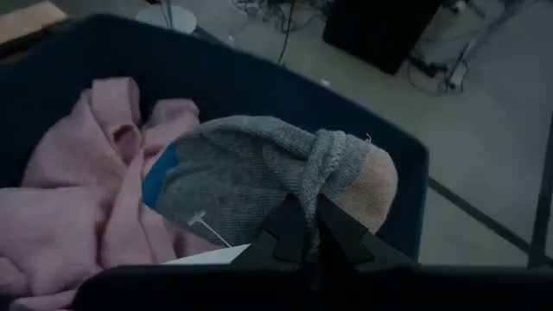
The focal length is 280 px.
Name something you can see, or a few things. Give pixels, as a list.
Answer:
- blue band (161, 176)

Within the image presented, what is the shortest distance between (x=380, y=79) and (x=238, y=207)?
7.027 ft

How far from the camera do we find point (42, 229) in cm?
21.4

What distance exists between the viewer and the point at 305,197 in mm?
100

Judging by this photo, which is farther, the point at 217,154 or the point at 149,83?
the point at 149,83

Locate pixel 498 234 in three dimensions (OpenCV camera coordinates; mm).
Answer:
(1197, 429, 1527)

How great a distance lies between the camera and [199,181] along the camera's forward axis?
0.143 metres

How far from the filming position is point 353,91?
76.02 inches

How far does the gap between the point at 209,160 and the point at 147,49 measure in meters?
0.249

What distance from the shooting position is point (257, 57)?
0.318 m

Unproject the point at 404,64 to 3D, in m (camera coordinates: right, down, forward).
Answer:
(0.980, -0.716, 2.193)

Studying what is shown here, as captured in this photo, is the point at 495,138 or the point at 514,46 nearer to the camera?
the point at 495,138

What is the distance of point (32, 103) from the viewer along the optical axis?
26.5 centimetres

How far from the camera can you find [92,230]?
0.224 m

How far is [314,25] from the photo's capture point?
7.396 feet

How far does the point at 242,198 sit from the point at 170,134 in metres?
0.222

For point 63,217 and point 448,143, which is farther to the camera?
point 448,143

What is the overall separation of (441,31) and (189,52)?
2.798 m
